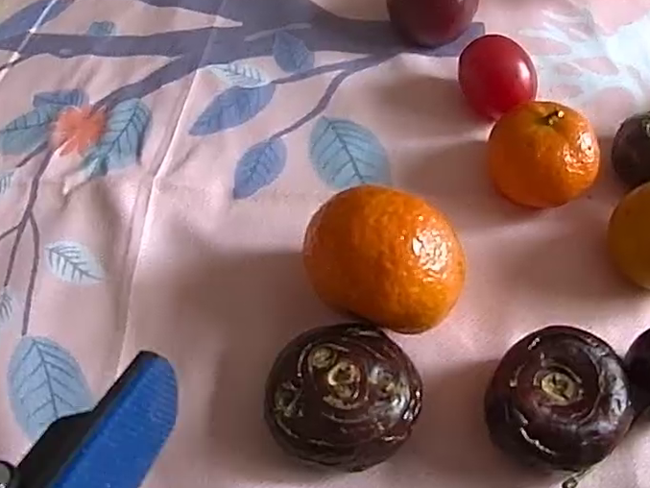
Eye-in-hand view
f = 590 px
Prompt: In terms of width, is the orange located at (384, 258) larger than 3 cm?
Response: yes

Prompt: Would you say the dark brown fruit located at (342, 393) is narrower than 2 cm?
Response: no

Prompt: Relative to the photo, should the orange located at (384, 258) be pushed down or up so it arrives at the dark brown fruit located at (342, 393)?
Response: down

